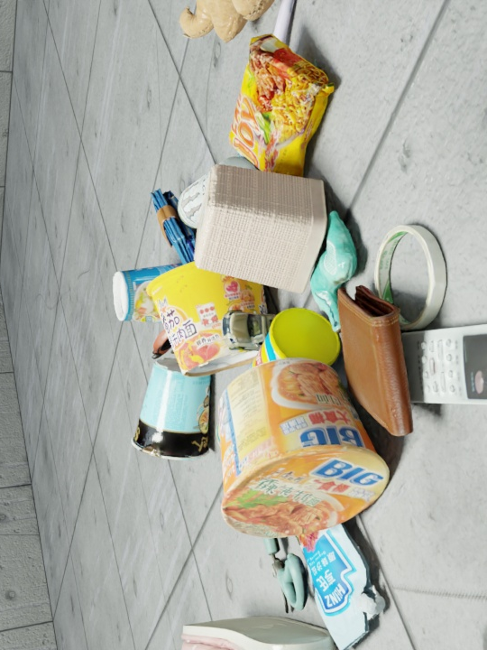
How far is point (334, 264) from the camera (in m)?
0.76
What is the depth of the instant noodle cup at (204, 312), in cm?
94.0
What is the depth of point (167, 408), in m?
1.09
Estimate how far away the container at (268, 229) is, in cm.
80.3
